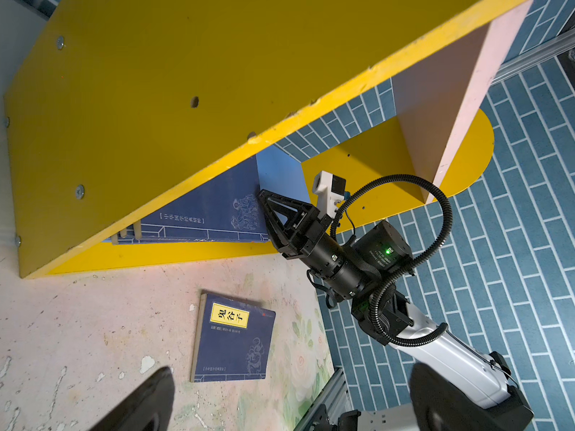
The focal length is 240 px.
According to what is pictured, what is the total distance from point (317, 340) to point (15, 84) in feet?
2.597

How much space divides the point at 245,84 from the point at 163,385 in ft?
0.410

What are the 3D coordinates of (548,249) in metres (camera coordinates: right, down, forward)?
(0.693, 0.085, 0.627)

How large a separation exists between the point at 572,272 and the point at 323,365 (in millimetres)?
700

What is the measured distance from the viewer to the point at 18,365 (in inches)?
8.81

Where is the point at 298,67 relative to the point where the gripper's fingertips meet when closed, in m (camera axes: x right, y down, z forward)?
(0.004, -0.118, 0.022)

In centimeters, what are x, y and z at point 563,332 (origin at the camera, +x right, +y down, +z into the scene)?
(71.0, 27.9, 58.9)

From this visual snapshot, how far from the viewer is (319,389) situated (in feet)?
2.198

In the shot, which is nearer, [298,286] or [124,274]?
[124,274]

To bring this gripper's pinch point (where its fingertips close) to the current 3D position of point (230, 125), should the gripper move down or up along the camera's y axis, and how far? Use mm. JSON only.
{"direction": "up", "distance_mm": 101}

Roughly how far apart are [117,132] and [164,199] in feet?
0.207

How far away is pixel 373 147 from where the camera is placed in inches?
22.75

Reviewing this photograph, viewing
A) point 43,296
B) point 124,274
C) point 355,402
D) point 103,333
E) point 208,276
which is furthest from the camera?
point 355,402

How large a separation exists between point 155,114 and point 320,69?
109 millimetres

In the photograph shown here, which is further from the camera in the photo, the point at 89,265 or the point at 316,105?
the point at 89,265

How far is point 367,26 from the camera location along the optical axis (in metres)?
0.099

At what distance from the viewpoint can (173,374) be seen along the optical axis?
34.1 cm

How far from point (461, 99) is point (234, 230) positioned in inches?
9.20

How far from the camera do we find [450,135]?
0.181 metres

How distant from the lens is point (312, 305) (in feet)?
2.592

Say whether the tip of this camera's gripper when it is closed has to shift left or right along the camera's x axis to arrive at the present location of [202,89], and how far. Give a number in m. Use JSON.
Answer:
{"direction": "left", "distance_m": 0.047}

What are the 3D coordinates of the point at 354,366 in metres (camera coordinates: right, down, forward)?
(0.238, 0.506, 0.821)

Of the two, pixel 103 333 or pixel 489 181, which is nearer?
pixel 103 333

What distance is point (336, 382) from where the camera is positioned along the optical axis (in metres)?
0.769

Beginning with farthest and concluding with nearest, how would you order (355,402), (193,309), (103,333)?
1. (355,402)
2. (193,309)
3. (103,333)

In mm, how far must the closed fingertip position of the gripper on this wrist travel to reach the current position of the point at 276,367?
528

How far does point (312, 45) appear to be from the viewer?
0.358ft
